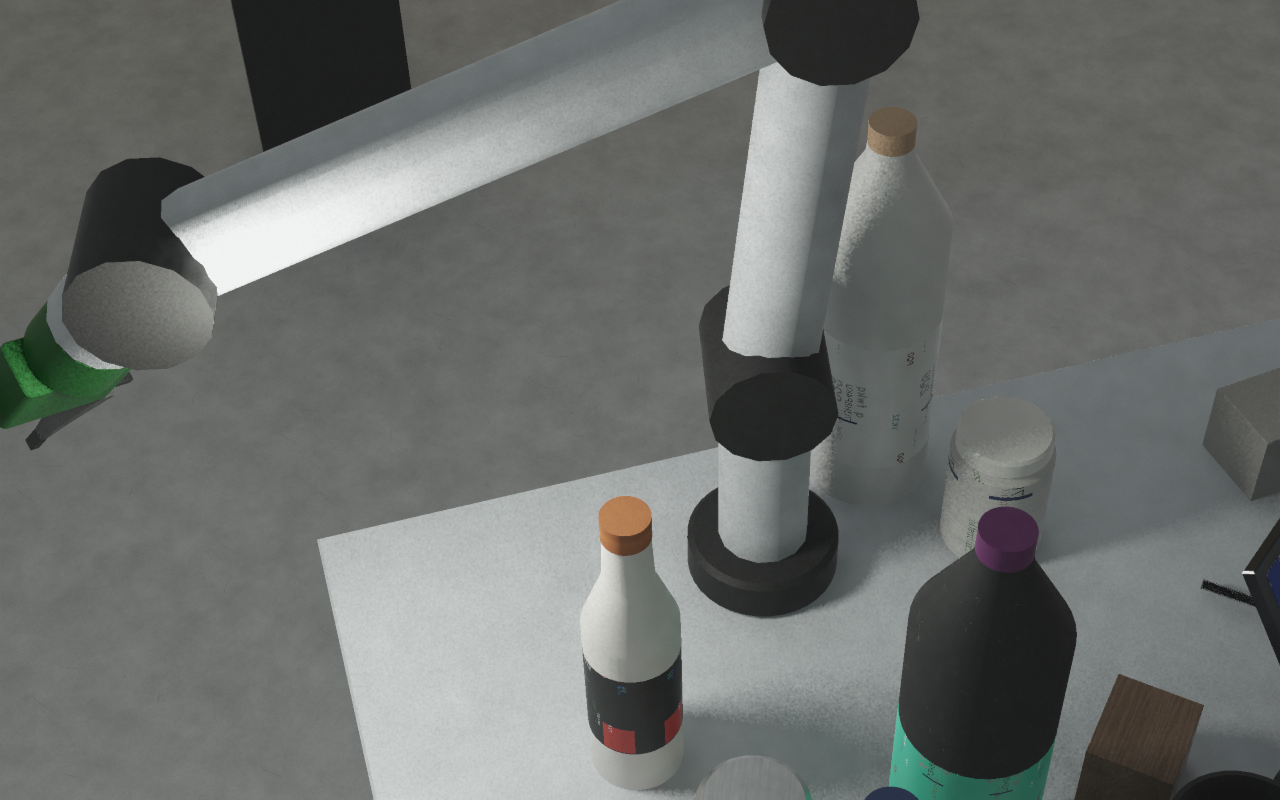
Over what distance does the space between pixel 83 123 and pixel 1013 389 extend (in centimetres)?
209.2

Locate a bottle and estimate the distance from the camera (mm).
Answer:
(632,655), 1114 mm

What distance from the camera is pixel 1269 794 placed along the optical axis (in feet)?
3.63

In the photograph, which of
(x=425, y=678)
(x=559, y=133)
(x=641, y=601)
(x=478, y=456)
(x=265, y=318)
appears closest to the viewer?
(x=559, y=133)

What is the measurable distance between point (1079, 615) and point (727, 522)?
0.25 m

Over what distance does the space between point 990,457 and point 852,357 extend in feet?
0.37

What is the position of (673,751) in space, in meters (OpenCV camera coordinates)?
(0.021, 0.222, 1.203)

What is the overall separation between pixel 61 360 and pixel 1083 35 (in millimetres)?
2452

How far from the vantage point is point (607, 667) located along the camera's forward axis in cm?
112.7

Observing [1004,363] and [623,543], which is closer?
[623,543]

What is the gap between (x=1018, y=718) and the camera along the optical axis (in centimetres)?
99.3

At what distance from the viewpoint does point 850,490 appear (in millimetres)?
1368

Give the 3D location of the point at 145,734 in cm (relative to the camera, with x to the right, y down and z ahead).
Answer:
(-58.8, 39.7, 226.8)

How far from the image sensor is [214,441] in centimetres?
260.3

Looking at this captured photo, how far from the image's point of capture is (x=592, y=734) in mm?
1200

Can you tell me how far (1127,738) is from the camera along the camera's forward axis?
3.801ft

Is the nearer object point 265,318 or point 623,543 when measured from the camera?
point 623,543

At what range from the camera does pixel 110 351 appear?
1031 millimetres
